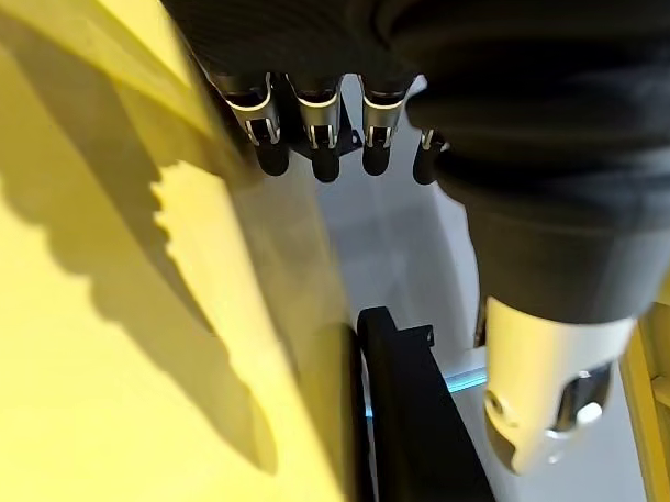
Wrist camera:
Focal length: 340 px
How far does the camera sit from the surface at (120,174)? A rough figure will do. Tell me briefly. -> Close to 77 millimeters.
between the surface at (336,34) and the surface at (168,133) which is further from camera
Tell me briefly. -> The surface at (168,133) is the more distant one.
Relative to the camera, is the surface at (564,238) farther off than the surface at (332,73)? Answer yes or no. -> No
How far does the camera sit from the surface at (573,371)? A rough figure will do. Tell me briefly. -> It's roughly 62 millimeters from the lens.
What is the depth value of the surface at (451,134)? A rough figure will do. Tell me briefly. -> Around 60 millimeters.
